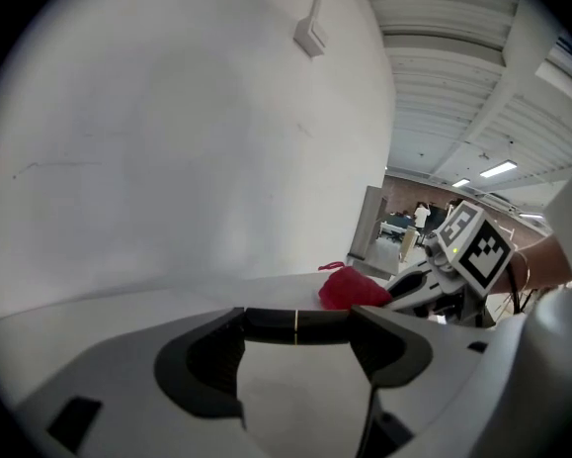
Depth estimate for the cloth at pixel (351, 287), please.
about 207 mm

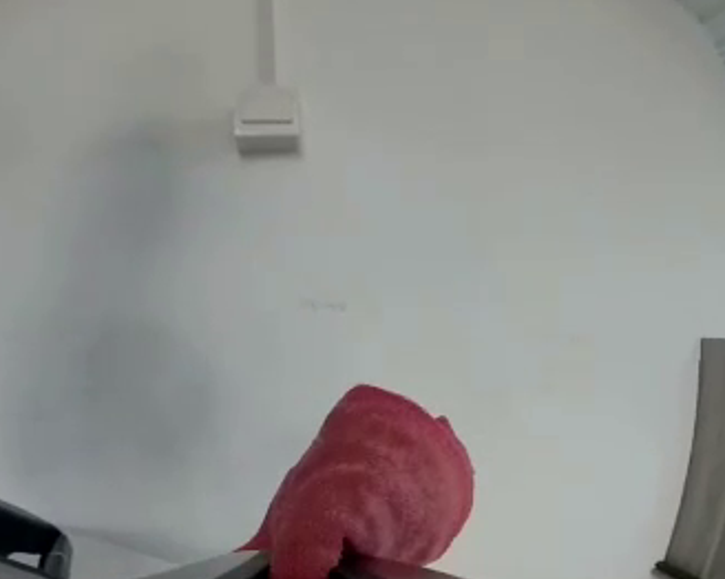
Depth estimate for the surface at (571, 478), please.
about 507 mm

